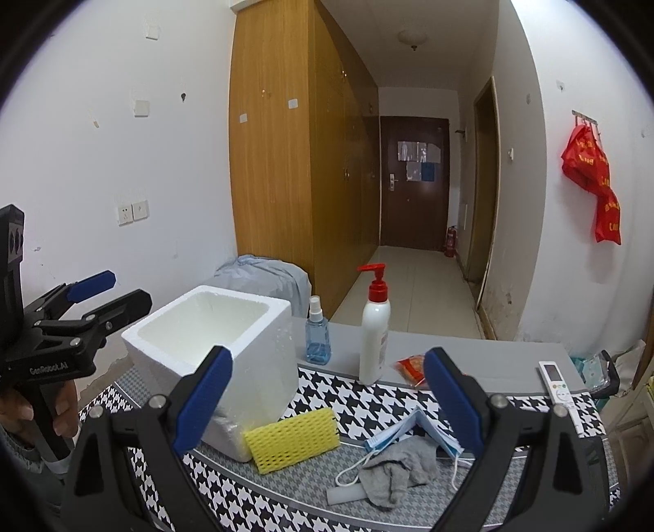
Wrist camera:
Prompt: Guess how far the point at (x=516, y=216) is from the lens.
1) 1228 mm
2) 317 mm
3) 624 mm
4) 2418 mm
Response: 1

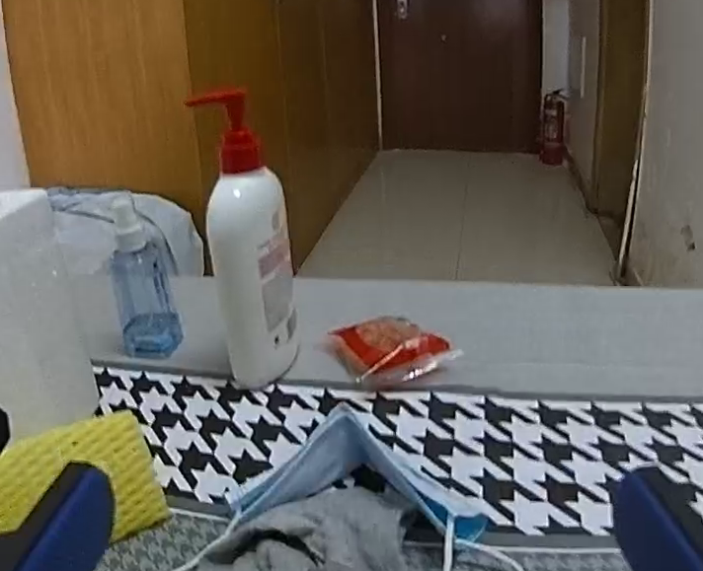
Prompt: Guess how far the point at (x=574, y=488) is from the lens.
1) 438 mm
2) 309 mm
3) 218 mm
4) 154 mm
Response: 2

